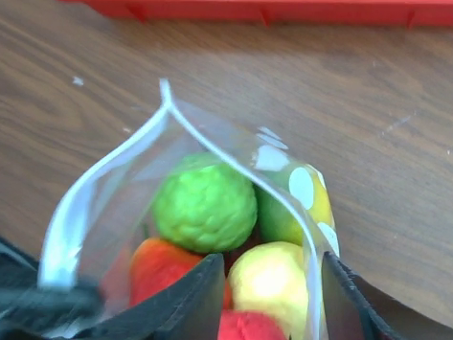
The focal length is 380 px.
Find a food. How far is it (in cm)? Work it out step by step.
Position in the image: (204, 207)
Edges: (165, 181), (248, 236)
Size in the image = √((248 − 165)² + (236 − 181)²) = 100 px
Actual size ≈ 6.8 cm
Distance = focal length × actual size / size in the image = 380 × 6.8 / 100 = 25.8 cm
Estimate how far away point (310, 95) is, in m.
0.402
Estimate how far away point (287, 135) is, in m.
0.407
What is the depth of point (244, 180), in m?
0.262
